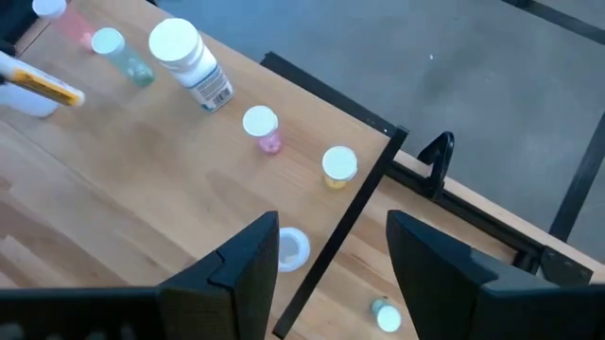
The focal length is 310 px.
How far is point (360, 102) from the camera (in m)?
1.36
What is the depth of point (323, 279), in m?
0.42
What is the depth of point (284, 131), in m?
0.31
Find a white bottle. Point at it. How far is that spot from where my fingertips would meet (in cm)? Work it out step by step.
Where the fingertips would meet: pixel (338, 222), depth ≈ 10.9 cm
White bottle: pixel (292, 246), depth ≈ 22.3 cm
Ahead = object depth − fingertip depth = 22.3 − 10.9 = 11.4 cm
Right of the fingertips ≈ -2.3 cm
Down from the fingertips ≈ 3.6 cm
Straight-line distance = √(ahead² + right² + down²) = √(11.4² + (-2.3)² + 3.6²) = 12.2 cm
